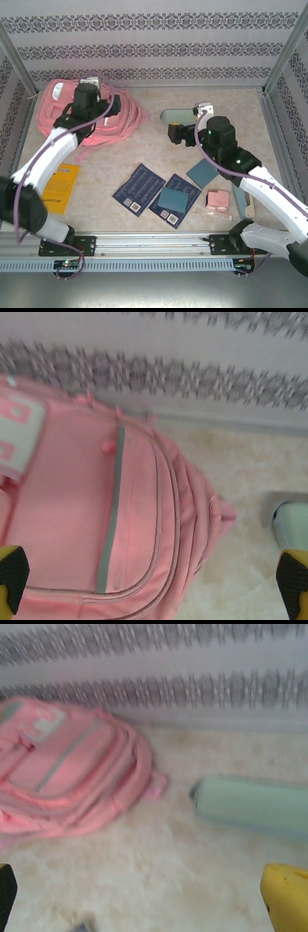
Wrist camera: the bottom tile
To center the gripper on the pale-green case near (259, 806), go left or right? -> Easy: right.
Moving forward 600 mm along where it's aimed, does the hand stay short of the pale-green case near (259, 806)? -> No
